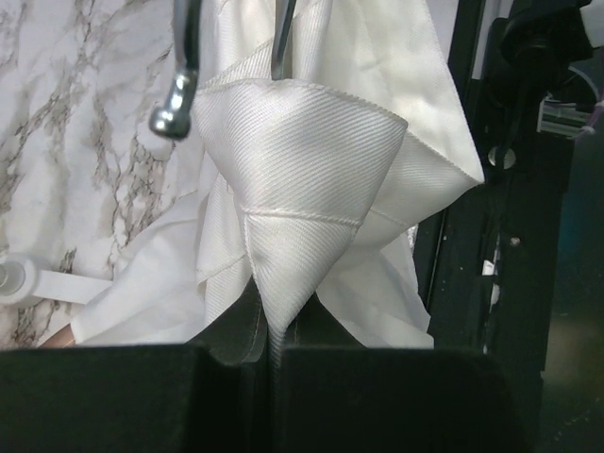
Query: Point column 369, row 142 and point column 450, row 17: how much farther off is the second one?
A) 11.4cm B) 38.1cm C) 20.9cm D) 6.3cm
Result: B)
Query: distance from camera to point column 520, row 327?
A) 38.4cm B) 65.9cm
Result: A)
Query: If I'm looking through this camera, how far away is point column 346, row 127?
A) 38.2cm B) 8.9cm C) 79.1cm D) 18.4cm
Result: B)
